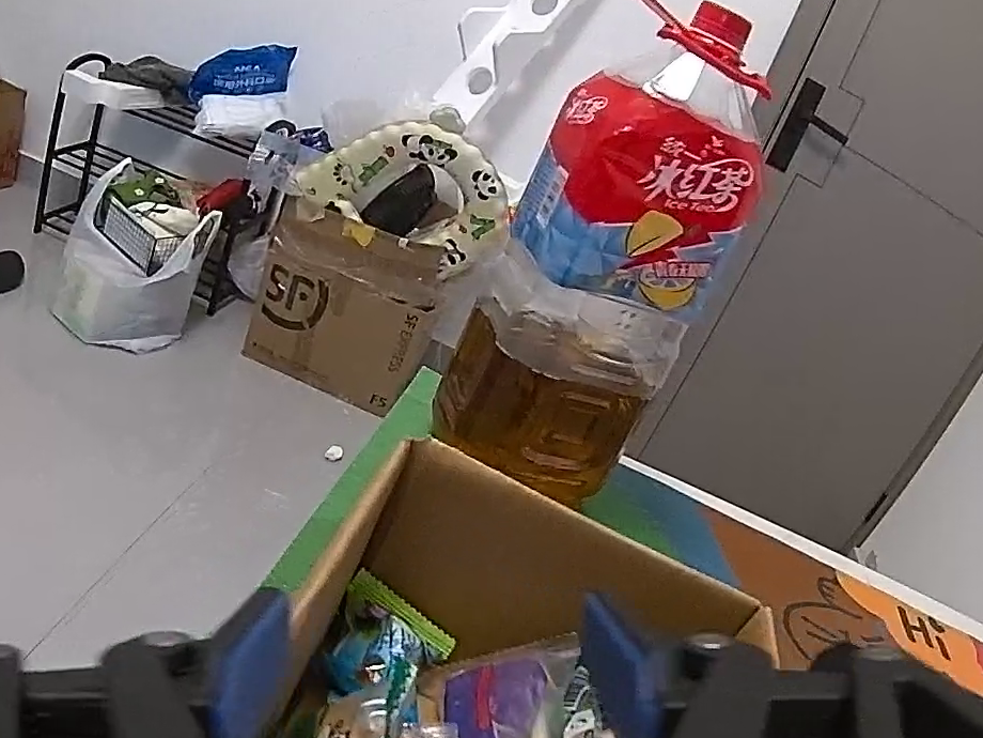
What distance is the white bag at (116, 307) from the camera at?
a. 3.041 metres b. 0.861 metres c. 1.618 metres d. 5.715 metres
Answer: c
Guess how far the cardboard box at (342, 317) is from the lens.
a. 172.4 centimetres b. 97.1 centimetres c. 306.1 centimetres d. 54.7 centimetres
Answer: a
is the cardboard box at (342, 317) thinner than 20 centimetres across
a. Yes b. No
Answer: b
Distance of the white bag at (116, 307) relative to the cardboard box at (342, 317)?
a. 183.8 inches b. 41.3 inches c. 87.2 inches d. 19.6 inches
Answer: d
